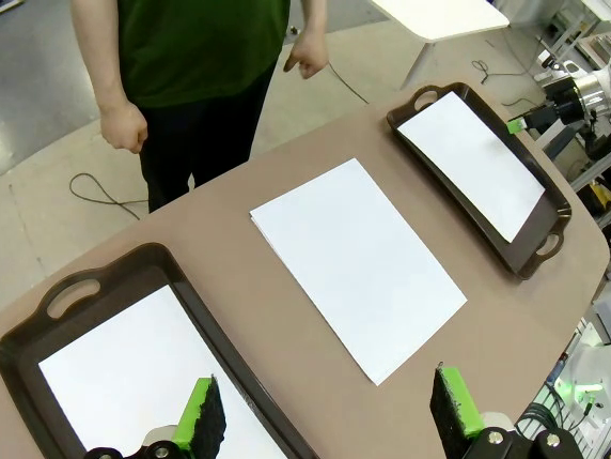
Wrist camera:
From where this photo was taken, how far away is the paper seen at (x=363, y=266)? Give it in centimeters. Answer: 56.4 centimeters.
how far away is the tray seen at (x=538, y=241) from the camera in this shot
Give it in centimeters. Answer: 66.4 centimeters.
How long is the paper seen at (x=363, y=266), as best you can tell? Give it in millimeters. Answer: 302 millimeters.
